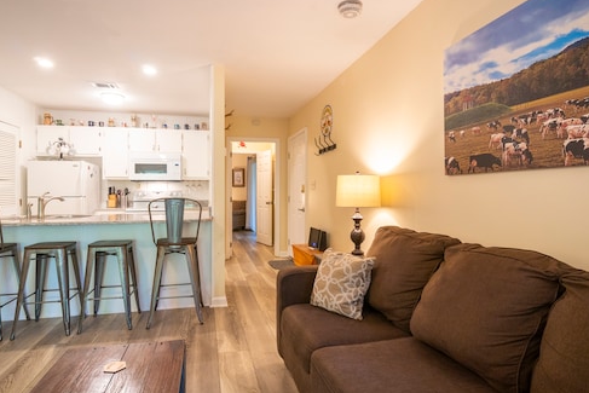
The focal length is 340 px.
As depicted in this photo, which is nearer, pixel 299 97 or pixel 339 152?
pixel 339 152

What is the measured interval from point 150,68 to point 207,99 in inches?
51.1

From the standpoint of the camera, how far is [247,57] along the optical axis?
3.22m

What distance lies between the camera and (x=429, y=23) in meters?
2.27

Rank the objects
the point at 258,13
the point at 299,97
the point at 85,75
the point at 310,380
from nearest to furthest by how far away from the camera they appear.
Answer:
1. the point at 310,380
2. the point at 258,13
3. the point at 85,75
4. the point at 299,97

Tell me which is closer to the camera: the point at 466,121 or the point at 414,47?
the point at 466,121

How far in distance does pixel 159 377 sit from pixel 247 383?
32.9 inches

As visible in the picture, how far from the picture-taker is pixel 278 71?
3.63m

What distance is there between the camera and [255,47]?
3017 millimetres

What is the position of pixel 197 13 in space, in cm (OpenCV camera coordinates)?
(-72, -135, 242)

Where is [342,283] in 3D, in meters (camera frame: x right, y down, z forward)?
(0.28, 0.51, 1.99)

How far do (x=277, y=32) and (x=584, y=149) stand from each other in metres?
2.20

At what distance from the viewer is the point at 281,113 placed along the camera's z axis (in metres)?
5.54

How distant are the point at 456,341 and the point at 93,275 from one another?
10.4 feet

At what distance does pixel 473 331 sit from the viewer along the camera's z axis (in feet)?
4.40

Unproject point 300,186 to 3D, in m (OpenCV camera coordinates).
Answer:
(0.09, -0.16, 5.24)

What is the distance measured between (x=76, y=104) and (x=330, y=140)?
12.5 ft

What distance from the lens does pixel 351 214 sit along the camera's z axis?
3529 millimetres

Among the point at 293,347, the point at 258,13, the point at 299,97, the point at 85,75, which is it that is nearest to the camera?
the point at 293,347

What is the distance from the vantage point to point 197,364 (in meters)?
2.26

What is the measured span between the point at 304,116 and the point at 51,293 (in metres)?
3.82

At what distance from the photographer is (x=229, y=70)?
3557 millimetres

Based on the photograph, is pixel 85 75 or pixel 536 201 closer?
pixel 536 201
